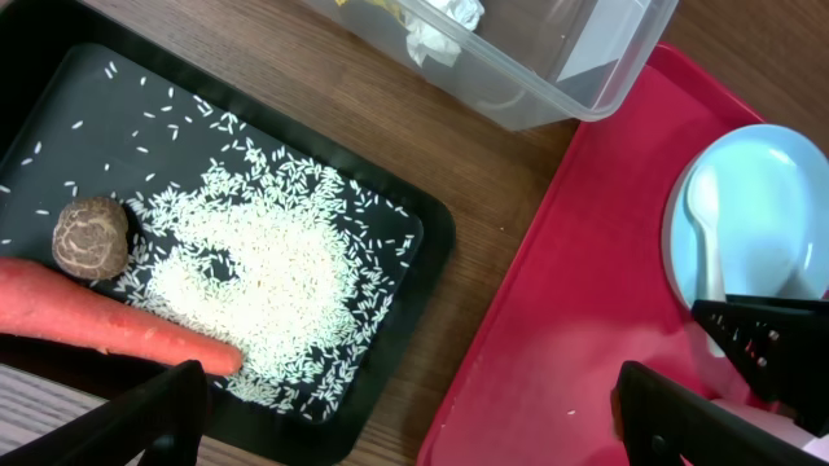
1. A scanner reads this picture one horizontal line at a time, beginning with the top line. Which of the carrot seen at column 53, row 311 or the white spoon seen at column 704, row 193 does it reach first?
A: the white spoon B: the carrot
A
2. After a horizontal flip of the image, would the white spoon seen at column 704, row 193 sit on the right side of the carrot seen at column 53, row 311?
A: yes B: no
B
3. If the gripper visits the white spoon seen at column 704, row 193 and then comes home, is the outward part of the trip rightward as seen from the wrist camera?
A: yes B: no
A
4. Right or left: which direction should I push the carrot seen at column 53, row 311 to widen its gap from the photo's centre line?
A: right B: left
B
